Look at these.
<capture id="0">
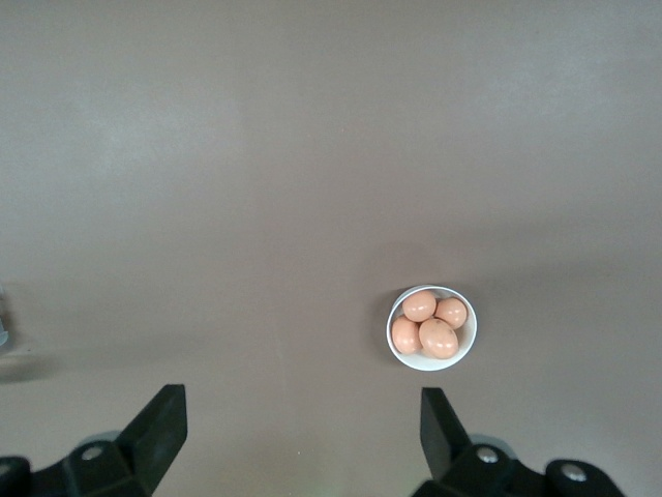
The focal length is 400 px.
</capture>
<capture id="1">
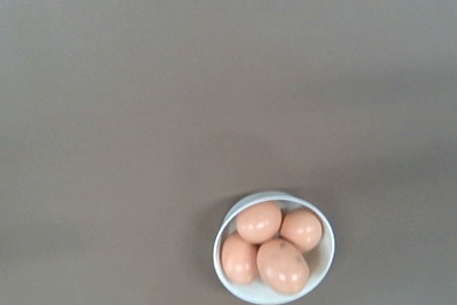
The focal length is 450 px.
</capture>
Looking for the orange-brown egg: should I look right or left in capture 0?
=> right
